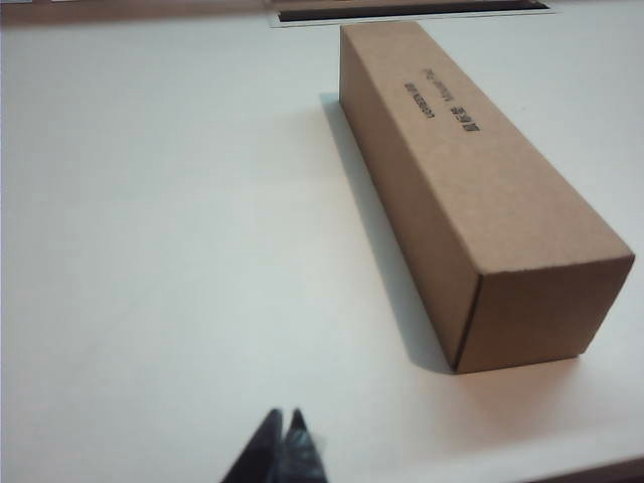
quick q: the surface at [26, 313] farther from cam than the surface at [26, 21]?
(A) No
(B) Yes
(A) No
is the surface at [107, 100] nearer to camera compared to the surface at [386, 440]
(A) No
(B) Yes
(A) No
Is the surface at [238, 407] nearer than 0.4 m to the camera or not?
(A) No
(B) Yes
(B) Yes
Which object has the greater depth, the surface at [417, 349] or the surface at [579, 221]?
(A) the surface at [417, 349]
(B) the surface at [579, 221]
(A) the surface at [417, 349]
The surface at [238, 407] is how far from the surface at [26, 21]?
(A) 0.306 m
(B) 0.636 m
(B) 0.636 m
Measure the surface at [26, 313] to the surface at [386, 440], straight line.
(A) 0.360 m
(B) 0.195 m
(B) 0.195 m
